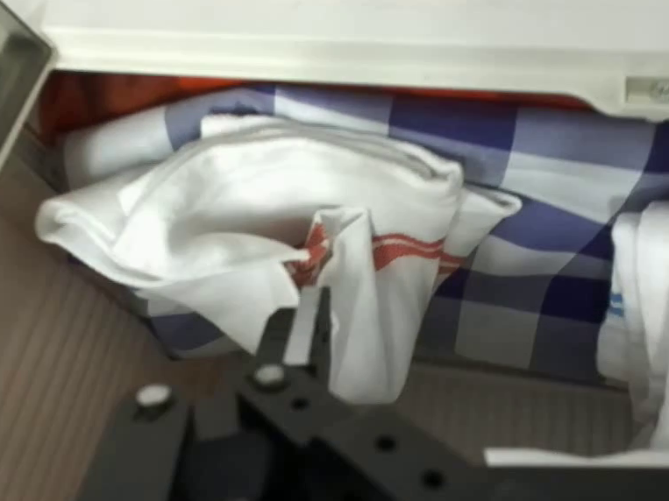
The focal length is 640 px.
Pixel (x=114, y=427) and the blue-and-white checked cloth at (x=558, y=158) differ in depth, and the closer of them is pixel (x=114, y=427).
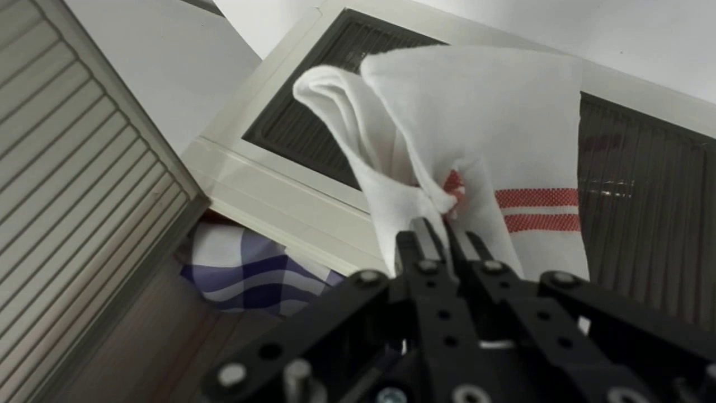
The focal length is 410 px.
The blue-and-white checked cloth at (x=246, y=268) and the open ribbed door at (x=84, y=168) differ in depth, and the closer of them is the open ribbed door.
